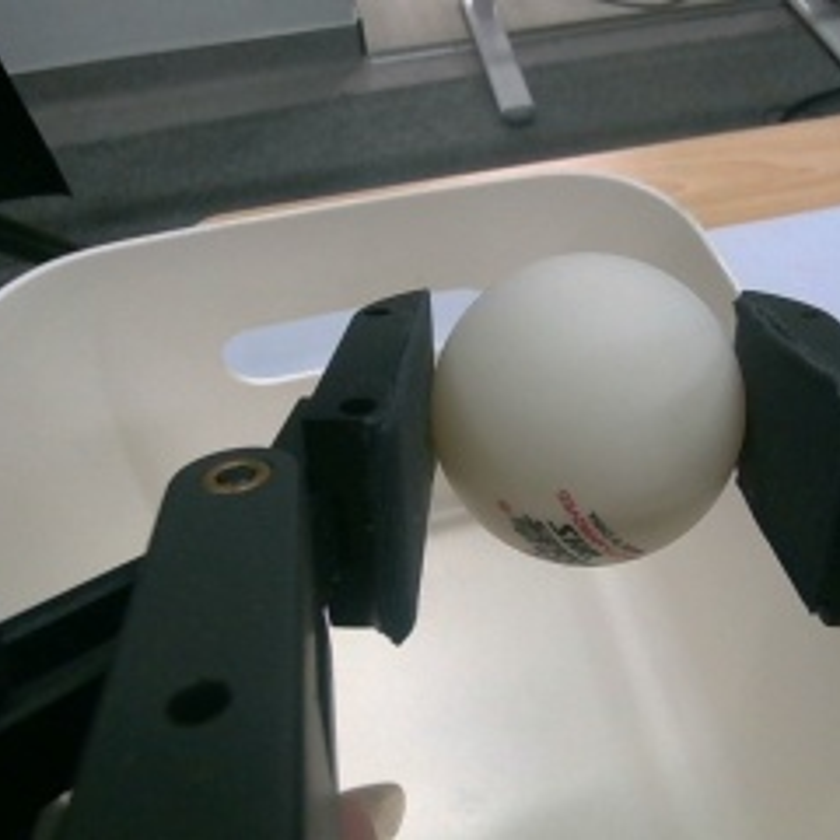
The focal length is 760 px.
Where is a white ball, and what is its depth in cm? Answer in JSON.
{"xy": [589, 376], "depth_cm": 10.1}
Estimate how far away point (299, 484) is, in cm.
7.6
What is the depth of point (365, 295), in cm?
21.9
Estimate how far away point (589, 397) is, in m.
0.10
